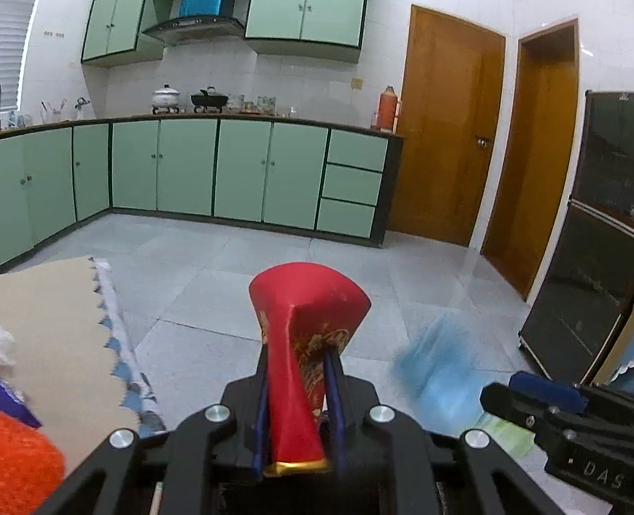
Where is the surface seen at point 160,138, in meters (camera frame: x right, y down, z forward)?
(-1.120, -0.891, 1.964)

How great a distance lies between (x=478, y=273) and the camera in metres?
2.062

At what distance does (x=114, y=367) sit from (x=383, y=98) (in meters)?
2.237

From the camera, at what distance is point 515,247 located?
221.8cm

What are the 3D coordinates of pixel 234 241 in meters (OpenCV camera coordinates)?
(-0.521, -0.107, 1.933)

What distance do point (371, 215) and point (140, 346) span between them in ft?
5.360

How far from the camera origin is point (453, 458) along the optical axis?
0.063 meters

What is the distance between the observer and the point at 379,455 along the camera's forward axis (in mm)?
64

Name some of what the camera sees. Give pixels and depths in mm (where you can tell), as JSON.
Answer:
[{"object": "beige cloth", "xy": [32, 313], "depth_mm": 243}, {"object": "dark glass cabinet", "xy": [614, 231]}]

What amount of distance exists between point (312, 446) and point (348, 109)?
8.549 feet

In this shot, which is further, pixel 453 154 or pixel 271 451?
pixel 453 154

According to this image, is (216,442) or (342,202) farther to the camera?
(342,202)

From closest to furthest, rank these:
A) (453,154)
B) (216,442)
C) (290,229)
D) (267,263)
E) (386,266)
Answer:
(216,442) < (267,263) < (386,266) < (290,229) < (453,154)

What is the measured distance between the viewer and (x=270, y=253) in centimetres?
182.4

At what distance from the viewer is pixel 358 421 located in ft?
0.250

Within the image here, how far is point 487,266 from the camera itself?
7.459ft

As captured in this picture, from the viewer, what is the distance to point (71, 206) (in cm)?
168.2

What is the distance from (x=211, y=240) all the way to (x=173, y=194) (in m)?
0.588
